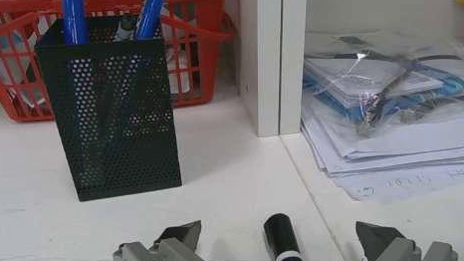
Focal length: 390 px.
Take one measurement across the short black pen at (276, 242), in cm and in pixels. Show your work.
Actual span ≈ 1.8 cm
Edges: (266, 246), (295, 237)
Span in the image = sqrt((295 - 266)^2 + (246 - 237)^2) = 30 px
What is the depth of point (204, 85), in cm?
38.8
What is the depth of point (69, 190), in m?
0.281
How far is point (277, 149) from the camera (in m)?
0.328
